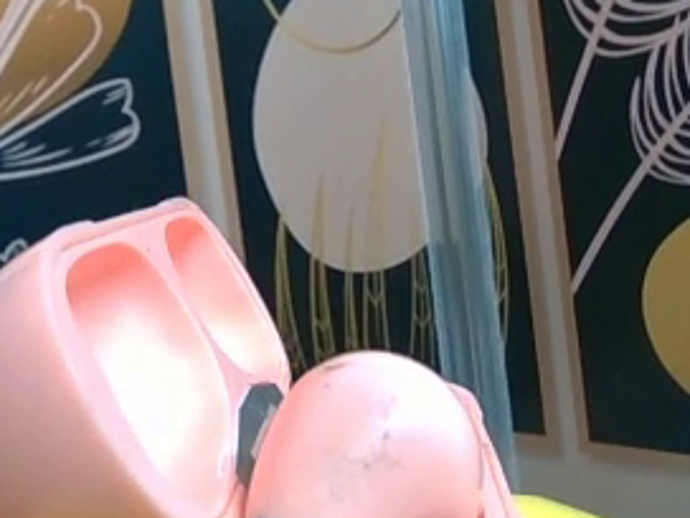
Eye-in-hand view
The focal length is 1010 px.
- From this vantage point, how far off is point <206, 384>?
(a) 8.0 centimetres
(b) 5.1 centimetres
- a
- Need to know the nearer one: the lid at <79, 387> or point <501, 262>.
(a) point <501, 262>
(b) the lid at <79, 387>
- b
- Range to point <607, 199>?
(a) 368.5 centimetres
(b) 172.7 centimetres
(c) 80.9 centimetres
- c
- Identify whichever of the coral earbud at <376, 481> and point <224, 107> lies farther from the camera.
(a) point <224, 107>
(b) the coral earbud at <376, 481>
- a
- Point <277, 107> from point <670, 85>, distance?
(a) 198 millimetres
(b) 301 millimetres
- b
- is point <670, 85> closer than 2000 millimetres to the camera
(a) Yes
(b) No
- a
